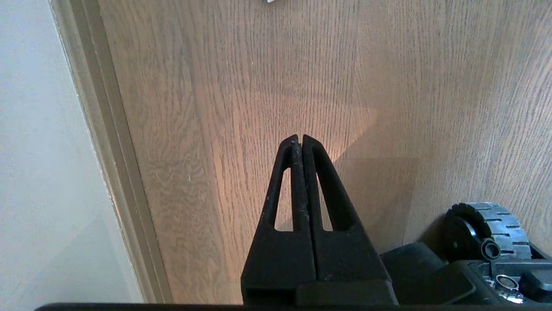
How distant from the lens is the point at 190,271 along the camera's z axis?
1.988 ft

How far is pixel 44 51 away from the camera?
319 mm

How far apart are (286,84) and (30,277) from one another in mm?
402

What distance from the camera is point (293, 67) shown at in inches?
17.00

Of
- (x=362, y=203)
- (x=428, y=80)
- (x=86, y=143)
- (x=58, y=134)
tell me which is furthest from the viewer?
(x=362, y=203)

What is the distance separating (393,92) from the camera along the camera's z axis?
44.6 centimetres

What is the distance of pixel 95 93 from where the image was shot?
389mm

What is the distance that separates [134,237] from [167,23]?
356 mm

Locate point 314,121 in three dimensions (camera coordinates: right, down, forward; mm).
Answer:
(64, -66, 468)

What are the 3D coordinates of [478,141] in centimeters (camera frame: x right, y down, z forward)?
(34.8, -3.3, 47.9)

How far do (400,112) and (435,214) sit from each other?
8.89 inches

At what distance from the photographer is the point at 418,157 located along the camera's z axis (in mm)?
493

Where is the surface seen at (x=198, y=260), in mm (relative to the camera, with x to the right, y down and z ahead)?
(-162, 210, 593)

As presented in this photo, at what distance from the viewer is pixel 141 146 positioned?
1.589 ft

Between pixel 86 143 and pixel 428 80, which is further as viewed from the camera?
pixel 428 80

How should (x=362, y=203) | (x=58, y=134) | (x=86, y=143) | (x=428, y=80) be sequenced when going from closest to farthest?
(x=58, y=134), (x=86, y=143), (x=428, y=80), (x=362, y=203)

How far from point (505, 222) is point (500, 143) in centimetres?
13.8

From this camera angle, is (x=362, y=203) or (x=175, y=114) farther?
(x=362, y=203)

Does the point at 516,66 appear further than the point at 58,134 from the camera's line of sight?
Yes

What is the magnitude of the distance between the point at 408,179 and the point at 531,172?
0.713 ft

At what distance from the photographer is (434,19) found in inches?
15.78

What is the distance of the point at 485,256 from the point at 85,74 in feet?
1.927

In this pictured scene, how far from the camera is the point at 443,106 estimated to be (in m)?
0.454
